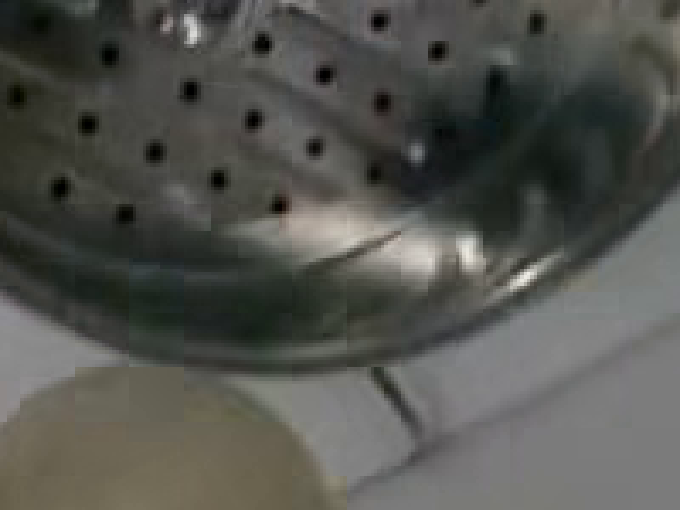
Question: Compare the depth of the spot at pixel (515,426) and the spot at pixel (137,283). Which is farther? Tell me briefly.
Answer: The spot at pixel (515,426).

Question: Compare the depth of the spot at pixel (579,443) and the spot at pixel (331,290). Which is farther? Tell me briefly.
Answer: The spot at pixel (579,443).

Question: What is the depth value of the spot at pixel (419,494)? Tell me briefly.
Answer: Roughly 60.8 cm from the viewpoint.

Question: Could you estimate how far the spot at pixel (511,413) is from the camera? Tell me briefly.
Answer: It's roughly 64.9 cm from the lens.

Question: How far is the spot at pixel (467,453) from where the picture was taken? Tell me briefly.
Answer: The camera is 62.9 cm from the spot at pixel (467,453).

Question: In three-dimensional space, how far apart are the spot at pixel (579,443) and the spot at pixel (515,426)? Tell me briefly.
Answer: It comes to 3.5 cm.

